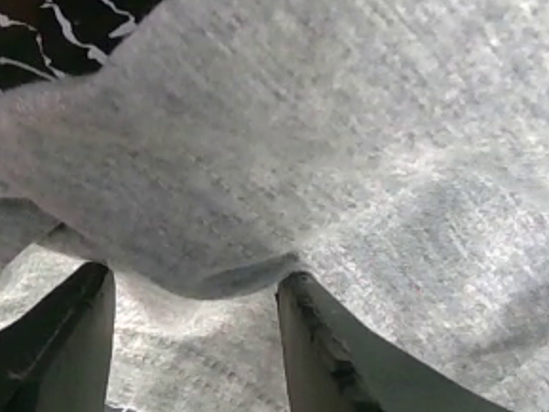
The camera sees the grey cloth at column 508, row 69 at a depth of 98 millimeters.
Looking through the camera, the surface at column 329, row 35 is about 88 millimeters away.
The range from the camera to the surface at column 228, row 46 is 86 millimeters.
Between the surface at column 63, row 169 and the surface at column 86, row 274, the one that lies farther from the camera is the surface at column 86, row 274.
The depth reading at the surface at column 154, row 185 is 107 millimeters.
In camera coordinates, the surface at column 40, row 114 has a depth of 93 millimeters.
